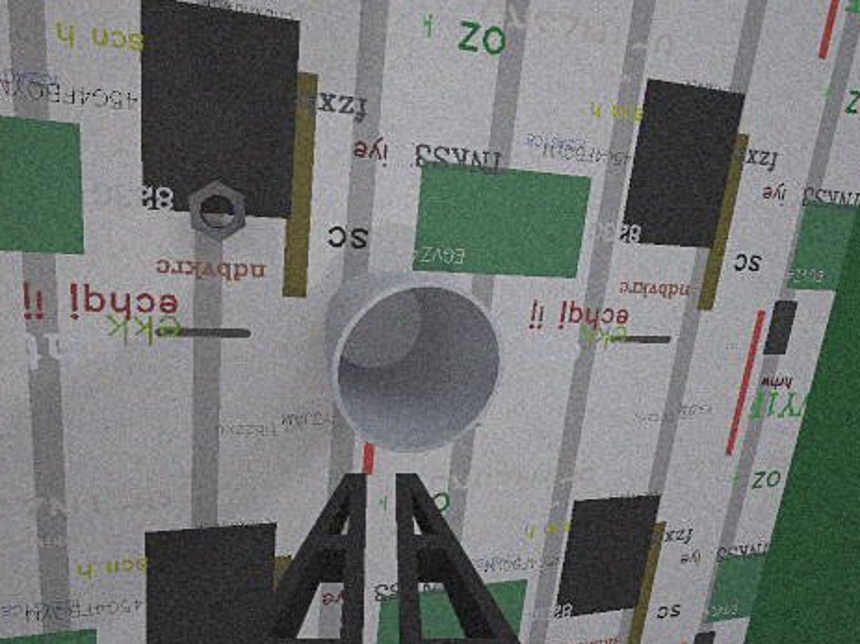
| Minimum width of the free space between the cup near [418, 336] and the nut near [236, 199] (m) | 0.042 meters |
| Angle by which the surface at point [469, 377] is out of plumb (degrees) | 4 deg |
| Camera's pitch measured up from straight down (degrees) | 24 deg |
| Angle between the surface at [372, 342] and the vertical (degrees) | 90 deg |
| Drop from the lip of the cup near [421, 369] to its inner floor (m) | 0.060 meters |
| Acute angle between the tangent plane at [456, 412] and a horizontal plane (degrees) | 87 deg |
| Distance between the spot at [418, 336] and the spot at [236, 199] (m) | 0.092 meters |
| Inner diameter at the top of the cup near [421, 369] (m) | 0.053 meters |
